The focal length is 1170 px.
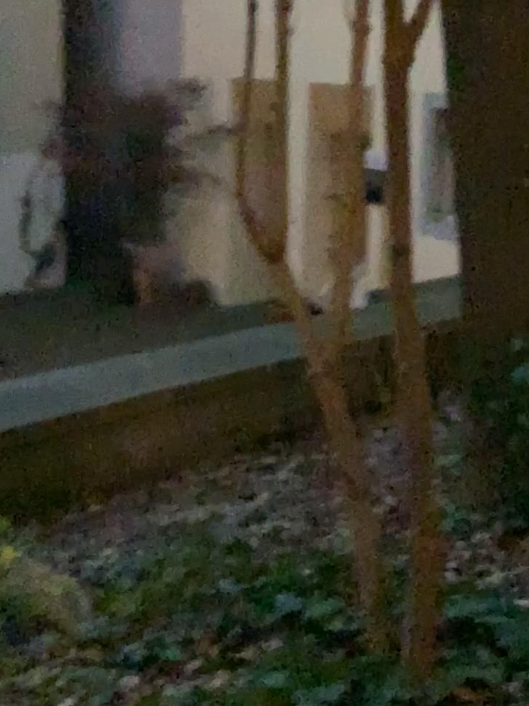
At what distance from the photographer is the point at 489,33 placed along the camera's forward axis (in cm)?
330

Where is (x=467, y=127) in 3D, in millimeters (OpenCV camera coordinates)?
(601, -664, 3405)

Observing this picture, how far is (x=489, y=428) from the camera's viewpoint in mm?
3581

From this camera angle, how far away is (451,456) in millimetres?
3552

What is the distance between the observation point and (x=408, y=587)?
270cm

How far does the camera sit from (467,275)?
3519mm

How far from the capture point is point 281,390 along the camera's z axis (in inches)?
190

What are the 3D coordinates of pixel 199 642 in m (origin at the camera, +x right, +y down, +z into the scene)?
(-0.16, 0.71, 2.97)

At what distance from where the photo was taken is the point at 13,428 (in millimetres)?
4139

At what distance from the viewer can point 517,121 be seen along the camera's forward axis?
3.39 meters

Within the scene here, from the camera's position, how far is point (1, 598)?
3311mm

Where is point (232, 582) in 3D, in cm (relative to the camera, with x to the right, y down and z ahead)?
(-9, 62, 331)
